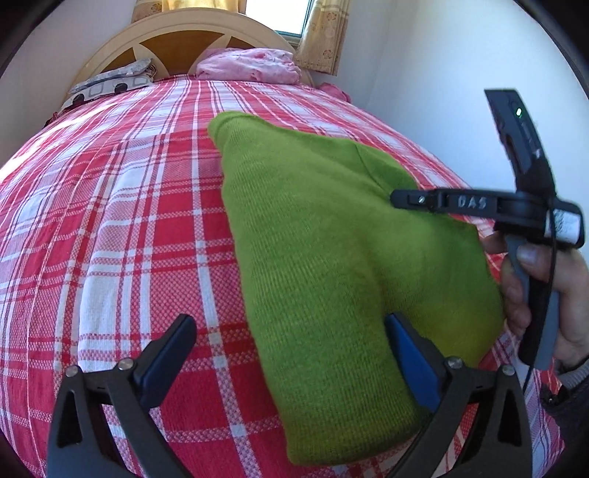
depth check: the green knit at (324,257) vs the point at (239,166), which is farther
point at (239,166)
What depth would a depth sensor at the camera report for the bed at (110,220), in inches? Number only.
6.1
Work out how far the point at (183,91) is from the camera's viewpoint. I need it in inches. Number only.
23.3
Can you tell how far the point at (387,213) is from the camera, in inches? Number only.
6.7
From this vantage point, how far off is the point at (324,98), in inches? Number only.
30.5
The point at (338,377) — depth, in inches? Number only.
3.1
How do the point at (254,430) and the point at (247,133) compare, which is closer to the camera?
point at (254,430)
